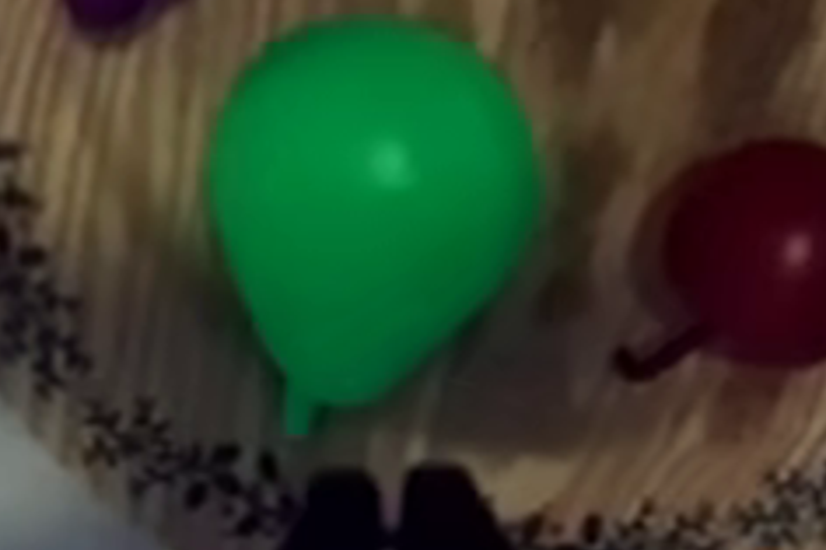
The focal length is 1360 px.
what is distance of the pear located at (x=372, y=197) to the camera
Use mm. 263 millimetres
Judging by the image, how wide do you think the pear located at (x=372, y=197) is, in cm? 6.8 centimetres
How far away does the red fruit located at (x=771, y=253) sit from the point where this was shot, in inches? 10.9 inches
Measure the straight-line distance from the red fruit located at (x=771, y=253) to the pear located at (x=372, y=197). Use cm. 8.6 centimetres
